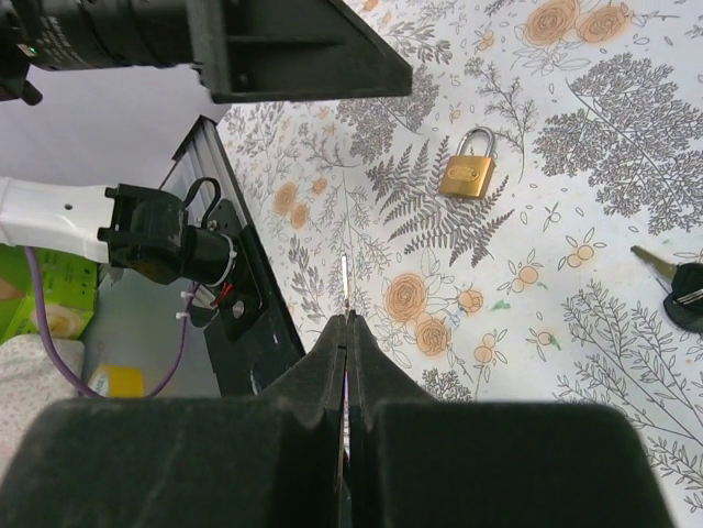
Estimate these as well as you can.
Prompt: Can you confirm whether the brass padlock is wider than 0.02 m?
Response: Yes.

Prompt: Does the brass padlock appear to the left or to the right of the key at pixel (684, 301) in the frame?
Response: left

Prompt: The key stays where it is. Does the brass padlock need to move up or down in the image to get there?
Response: down

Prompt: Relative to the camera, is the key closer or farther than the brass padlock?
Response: closer

